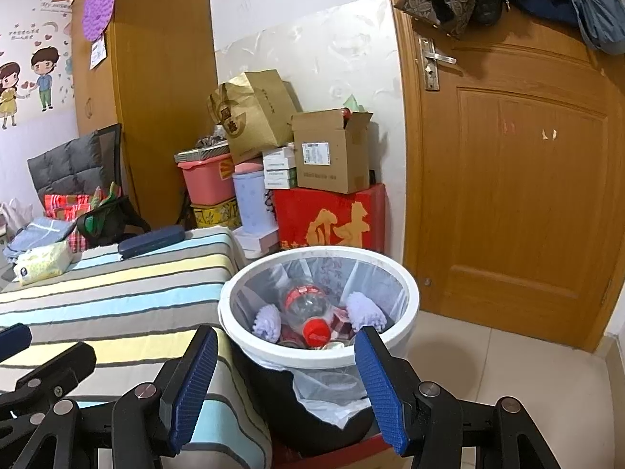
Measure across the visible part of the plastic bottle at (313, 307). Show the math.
Physical size ≈ 5.8 cm
Edge pixels: (292, 328), (326, 296)
Size in the image = sqrt((326 - 292)^2 + (328 - 296)^2) = 47 px
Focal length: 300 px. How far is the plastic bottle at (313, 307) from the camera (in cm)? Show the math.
Depth = focal length * physical size / size in the image = 300 * 5.8 / 47 = 37.0 cm
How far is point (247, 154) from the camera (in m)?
1.07
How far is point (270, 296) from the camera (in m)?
0.44
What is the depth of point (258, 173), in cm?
109.9
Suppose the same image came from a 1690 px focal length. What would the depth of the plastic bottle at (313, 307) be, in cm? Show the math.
Depth = focal length * physical size / size in the image = 1690 * 5.8 / 47 = 208.6 cm
